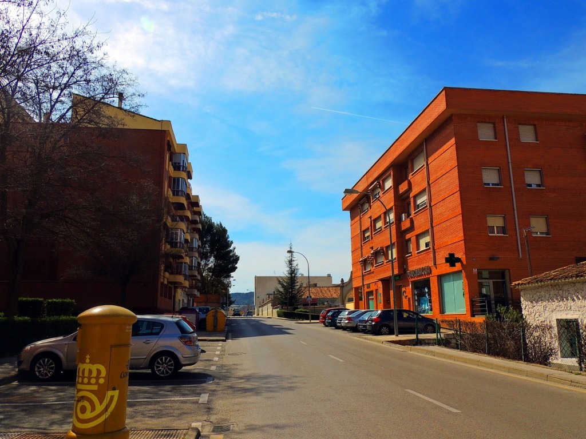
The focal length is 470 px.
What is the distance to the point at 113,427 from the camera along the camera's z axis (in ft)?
13.7

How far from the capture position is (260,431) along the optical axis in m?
6.32

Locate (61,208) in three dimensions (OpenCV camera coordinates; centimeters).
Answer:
(-898, -43, 1822)

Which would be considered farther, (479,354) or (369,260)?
(369,260)

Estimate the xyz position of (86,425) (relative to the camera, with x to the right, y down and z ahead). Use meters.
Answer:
(-1.78, 1.78, 4.06)

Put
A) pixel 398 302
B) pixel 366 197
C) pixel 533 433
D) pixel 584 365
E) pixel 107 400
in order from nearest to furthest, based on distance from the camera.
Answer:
pixel 107 400, pixel 533 433, pixel 584 365, pixel 398 302, pixel 366 197

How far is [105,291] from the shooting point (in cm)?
3647

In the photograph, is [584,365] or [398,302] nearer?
[584,365]

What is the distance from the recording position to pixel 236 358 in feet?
52.0

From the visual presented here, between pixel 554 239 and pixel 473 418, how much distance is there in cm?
2550

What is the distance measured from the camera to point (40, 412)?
7.64 m

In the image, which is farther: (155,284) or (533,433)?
(155,284)

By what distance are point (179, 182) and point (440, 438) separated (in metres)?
43.2

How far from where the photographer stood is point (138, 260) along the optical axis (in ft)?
102

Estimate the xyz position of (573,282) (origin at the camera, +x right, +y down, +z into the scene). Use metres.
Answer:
(7.52, 1.69, 12.58)

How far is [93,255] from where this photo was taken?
1156 inches

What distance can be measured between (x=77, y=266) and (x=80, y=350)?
31872 millimetres

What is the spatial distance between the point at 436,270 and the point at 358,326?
7.18 meters

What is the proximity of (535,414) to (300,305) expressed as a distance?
65.1 metres

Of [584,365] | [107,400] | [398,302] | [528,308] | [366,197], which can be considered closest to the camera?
[107,400]

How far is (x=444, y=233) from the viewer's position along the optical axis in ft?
101

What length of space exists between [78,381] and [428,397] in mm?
6292

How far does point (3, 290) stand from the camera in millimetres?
34969
